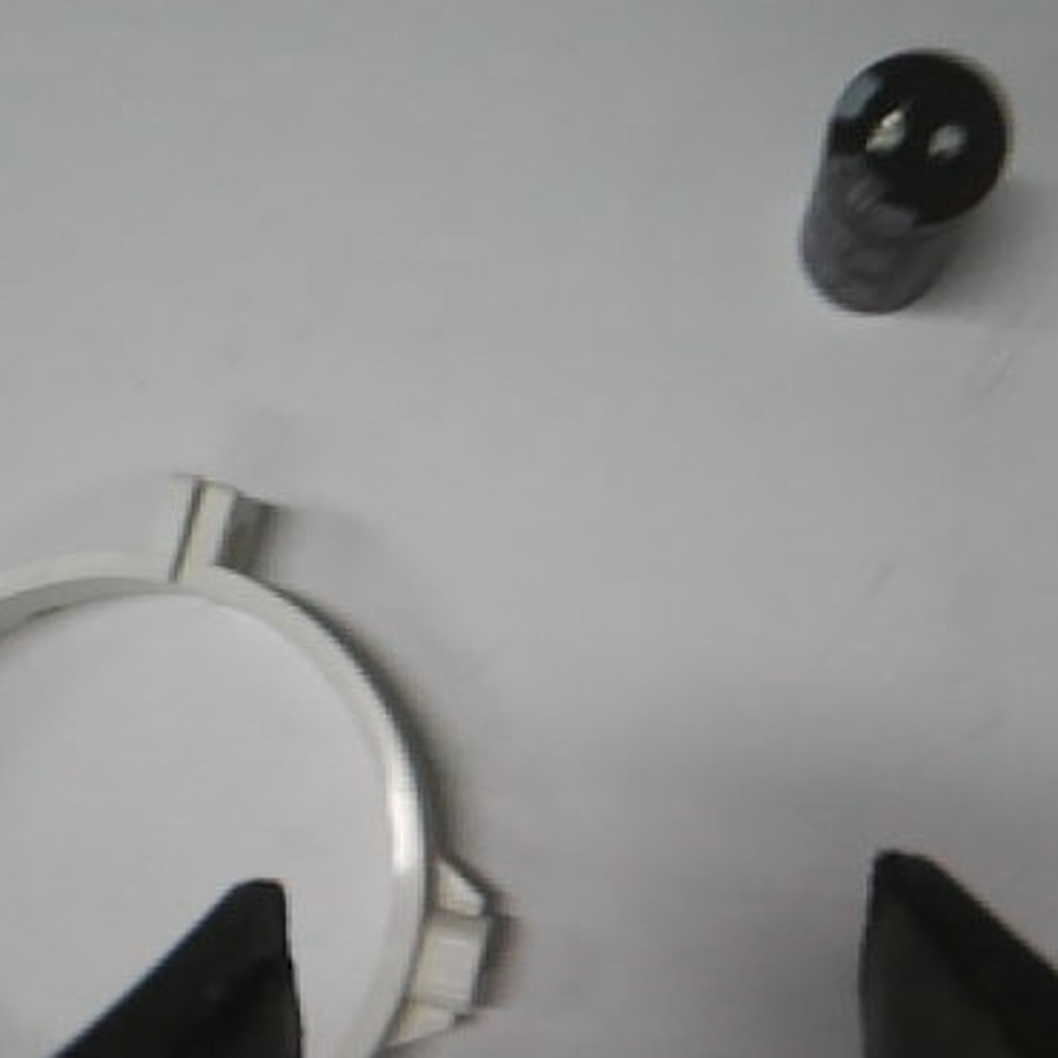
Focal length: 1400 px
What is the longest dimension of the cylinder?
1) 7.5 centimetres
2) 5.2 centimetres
2
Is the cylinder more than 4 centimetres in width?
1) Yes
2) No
2
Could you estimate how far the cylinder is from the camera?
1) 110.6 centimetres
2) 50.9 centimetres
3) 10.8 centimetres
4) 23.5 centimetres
4
